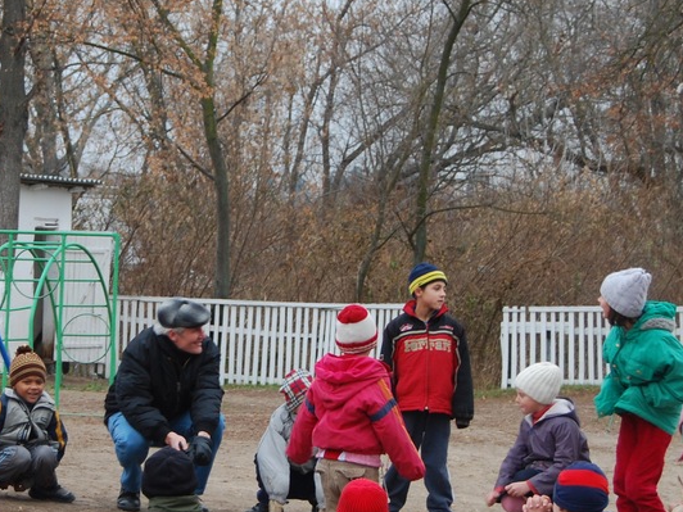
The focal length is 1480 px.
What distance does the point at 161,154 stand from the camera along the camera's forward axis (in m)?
28.2

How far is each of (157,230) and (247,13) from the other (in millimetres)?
8199

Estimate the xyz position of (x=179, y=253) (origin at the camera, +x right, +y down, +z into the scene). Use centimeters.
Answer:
(-288, -5, 2615)

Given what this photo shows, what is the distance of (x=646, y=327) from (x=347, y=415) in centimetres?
181

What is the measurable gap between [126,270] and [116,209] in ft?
6.58

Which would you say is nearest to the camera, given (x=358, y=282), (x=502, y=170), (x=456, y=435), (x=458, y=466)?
(x=458, y=466)

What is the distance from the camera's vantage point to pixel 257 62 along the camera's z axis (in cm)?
3266

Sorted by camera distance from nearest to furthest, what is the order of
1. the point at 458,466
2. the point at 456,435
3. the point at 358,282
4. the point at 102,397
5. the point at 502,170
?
the point at 458,466, the point at 456,435, the point at 102,397, the point at 358,282, the point at 502,170

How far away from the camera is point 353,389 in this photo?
8801 millimetres

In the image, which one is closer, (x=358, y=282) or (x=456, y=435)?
(x=456, y=435)

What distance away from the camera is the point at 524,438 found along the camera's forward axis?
8726mm

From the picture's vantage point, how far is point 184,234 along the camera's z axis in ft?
87.1

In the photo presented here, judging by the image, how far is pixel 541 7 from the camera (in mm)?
33028

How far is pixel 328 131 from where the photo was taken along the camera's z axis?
34.4 m

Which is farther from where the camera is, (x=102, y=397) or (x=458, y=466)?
(x=102, y=397)

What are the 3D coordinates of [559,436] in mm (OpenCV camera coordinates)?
(1232, 1034, 8549)

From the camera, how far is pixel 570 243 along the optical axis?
26023 mm

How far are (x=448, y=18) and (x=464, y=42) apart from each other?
0.75 m

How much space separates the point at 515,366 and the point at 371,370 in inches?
551

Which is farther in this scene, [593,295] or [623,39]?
[623,39]

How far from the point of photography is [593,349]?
22.8m

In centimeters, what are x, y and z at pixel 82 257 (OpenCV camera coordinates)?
(-418, 1, 2367)

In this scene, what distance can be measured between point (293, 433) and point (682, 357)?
229 cm
